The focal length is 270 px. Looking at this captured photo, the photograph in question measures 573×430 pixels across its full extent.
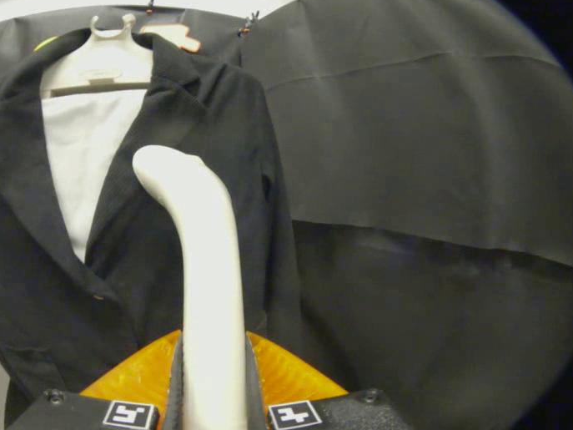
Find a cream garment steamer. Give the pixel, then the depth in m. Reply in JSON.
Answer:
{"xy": [208, 256], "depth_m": 0.124}

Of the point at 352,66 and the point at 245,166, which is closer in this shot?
the point at 245,166

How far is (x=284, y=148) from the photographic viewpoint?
26.26 inches

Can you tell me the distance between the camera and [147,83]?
235mm

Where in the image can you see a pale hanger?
(99, 59)

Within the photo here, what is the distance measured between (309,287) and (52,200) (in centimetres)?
60.9

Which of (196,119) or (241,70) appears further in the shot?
(241,70)

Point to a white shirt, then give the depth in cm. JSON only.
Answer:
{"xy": [87, 156], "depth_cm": 19.6}

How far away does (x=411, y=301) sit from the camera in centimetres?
46.9

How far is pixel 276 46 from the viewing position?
0.657 meters

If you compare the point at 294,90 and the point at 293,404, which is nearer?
the point at 293,404

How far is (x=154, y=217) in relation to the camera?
23.1 centimetres

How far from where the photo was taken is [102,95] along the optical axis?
20.0 centimetres

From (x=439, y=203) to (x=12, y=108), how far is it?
1.979 feet

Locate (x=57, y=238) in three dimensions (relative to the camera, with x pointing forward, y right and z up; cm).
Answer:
(16.4, -18.9, -2.1)

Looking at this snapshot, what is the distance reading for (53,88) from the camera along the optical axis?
0.173 m

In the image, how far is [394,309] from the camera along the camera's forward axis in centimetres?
49.6

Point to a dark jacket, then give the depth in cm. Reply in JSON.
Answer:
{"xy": [12, 240], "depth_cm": 14.5}

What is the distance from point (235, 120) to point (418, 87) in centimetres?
38.2

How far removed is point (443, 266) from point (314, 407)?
18.06 inches

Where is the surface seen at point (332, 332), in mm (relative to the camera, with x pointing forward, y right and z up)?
(622, 134, -336)
